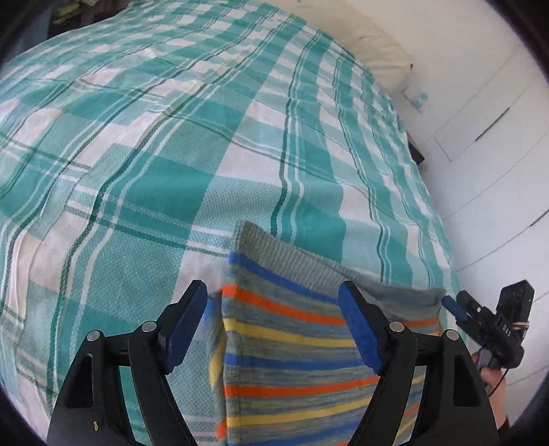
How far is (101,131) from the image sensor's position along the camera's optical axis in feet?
0.583

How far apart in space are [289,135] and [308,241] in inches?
8.27

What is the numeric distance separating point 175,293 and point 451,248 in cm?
72.3

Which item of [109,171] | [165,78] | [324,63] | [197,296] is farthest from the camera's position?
[324,63]

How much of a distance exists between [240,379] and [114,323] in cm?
10.5

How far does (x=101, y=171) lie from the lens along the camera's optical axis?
15.7 cm

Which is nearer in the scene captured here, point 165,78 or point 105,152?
point 105,152

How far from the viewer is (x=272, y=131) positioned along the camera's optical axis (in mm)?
331

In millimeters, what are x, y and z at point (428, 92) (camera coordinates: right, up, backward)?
(1202, 1018, -1028)

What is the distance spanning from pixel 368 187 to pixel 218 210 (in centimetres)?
29.3

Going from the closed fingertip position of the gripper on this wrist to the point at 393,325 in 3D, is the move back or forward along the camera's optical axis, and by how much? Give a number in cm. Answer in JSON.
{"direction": "back", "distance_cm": 6.3}

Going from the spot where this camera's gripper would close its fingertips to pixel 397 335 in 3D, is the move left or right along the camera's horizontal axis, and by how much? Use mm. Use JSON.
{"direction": "right", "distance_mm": 48}

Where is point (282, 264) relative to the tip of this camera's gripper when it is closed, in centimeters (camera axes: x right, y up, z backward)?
(1.1, -0.2, -6.6)

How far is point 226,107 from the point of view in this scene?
30.9cm

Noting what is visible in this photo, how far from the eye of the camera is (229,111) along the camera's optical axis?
0.307m

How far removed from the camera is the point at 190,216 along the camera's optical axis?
18.4 cm

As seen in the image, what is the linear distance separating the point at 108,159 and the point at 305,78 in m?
0.708

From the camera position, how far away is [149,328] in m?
0.064

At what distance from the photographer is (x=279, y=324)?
0.568 ft

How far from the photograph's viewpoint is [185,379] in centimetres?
12.0

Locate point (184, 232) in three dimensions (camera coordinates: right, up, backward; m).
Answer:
(-0.077, -0.006, -0.176)

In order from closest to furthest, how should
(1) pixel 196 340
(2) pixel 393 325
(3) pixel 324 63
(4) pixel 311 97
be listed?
(2) pixel 393 325 < (1) pixel 196 340 < (4) pixel 311 97 < (3) pixel 324 63

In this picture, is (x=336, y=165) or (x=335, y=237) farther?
(x=336, y=165)

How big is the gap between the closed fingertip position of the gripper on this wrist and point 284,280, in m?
0.067

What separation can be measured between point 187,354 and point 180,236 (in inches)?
3.95

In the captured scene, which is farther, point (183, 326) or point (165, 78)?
point (165, 78)

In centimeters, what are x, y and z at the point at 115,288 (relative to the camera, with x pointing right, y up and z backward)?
(-12.0, -4.9, -12.6)
